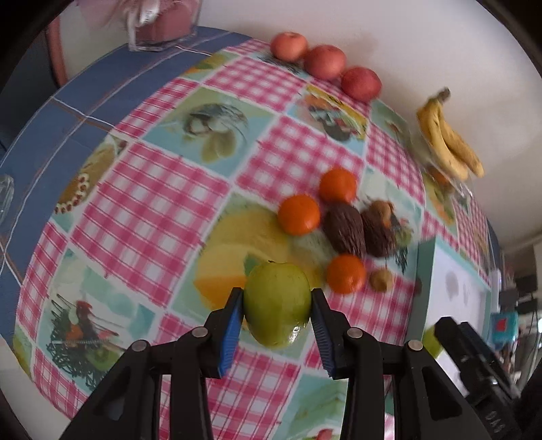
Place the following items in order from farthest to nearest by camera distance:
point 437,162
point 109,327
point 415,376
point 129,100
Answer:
point 437,162 > point 129,100 > point 109,327 > point 415,376

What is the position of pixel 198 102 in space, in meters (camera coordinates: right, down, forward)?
(-0.093, -0.167, 0.203)

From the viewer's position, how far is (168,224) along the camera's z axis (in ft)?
0.522

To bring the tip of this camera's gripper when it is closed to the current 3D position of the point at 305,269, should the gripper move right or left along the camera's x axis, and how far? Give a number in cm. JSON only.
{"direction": "right", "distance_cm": 2.7}

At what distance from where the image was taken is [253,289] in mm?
103

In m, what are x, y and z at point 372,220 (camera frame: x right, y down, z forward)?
(0.101, -0.019, 0.197)

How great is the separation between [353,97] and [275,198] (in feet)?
0.934

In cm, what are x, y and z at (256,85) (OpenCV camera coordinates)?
(-2.5, -21.6, 23.4)

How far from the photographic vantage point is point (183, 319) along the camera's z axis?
142 millimetres

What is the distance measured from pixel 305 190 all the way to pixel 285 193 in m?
0.023

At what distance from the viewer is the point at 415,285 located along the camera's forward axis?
0.702ft

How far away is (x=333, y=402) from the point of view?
5.91 inches

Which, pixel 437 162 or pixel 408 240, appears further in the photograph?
pixel 437 162

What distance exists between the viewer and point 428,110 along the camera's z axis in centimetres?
23.2

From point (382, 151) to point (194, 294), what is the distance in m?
0.308

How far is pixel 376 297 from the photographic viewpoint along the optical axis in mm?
196

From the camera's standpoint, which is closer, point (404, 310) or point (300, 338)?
point (300, 338)

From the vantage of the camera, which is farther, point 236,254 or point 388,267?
point 388,267

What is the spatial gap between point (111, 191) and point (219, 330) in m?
0.172

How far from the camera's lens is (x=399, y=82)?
11.26 inches

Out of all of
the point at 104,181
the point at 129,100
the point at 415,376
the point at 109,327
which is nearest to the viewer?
the point at 415,376

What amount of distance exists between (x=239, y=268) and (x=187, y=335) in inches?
3.87

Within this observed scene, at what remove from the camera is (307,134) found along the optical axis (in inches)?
9.07

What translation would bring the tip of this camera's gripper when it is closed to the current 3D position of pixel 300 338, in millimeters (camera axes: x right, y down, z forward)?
(23, 52, 32)

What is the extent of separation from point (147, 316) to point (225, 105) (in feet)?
0.787

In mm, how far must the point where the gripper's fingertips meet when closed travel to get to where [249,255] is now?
51

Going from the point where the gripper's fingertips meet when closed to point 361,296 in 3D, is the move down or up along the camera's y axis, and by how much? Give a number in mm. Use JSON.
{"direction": "down", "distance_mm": 24}
